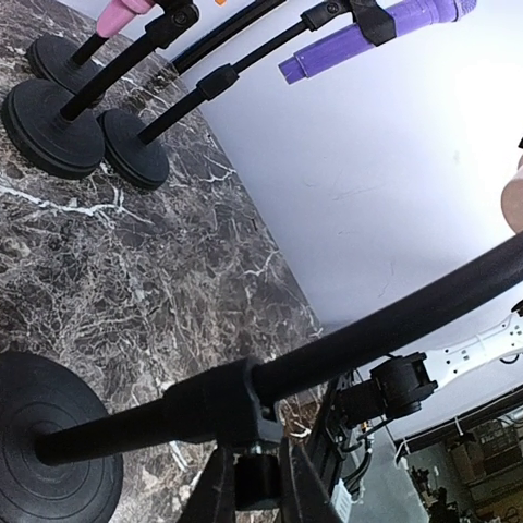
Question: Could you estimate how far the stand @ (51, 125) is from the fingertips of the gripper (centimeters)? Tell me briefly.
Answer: My estimate: 29.6 cm.

